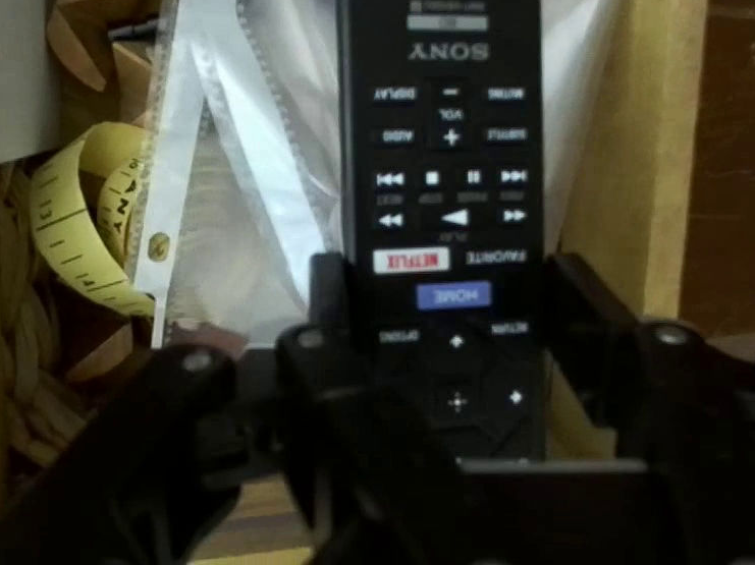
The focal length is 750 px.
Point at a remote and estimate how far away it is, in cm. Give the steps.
Location: (442, 120)
Endpoints: (344, 223), (541, 220)
Size in pixels = sqrt((541 - 344)^2 + (223 - 220)^2) = 197 px
Actual size ≈ 4.3 cm
Depth = focal length * actual size / size in pixels = 750 * 4.3 / 197 = 16.4 cm
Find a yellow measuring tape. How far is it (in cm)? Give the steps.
Location: (79, 242)
Endpoints: (85, 132), (94, 301)
Size in pixels = sqrt((94 - 85)^2 + (301 - 132)^2) = 169 px
Actual size ≈ 5.3 cm
Depth = focal length * actual size / size in pixels = 750 * 5.3 / 169 = 23.5 cm
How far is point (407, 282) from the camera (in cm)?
15.5
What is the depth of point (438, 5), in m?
0.16
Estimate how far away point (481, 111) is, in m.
0.16
